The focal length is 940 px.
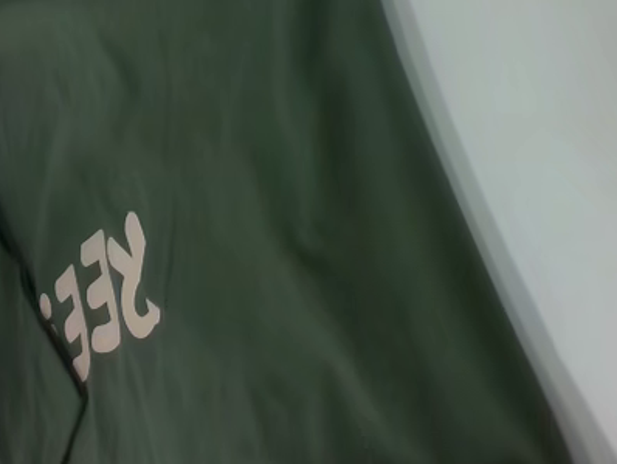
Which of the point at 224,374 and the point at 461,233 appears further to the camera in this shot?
the point at 224,374

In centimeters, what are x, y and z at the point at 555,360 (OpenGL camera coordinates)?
(5.9, -3.0, -22.9)

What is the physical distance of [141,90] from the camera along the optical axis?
370 millimetres

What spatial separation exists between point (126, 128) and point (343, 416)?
0.173 meters

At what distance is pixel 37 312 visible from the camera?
499mm

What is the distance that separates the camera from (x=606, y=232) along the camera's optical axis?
8.42 inches

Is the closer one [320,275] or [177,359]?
[320,275]

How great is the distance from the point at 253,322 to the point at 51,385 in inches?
8.35

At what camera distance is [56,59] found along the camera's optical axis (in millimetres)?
444

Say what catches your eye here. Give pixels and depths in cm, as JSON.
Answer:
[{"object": "shirt", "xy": [227, 124], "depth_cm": 31.5}]

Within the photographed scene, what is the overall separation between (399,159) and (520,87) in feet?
0.122

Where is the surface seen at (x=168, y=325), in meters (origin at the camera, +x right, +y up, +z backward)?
(-0.055, -0.037, -0.369)

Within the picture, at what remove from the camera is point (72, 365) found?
466mm

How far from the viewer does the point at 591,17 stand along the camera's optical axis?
0.211 m

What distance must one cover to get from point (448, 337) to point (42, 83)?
29.8cm

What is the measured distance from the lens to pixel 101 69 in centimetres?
40.0

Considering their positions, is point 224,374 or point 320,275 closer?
point 320,275

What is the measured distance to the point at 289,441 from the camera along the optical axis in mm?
298
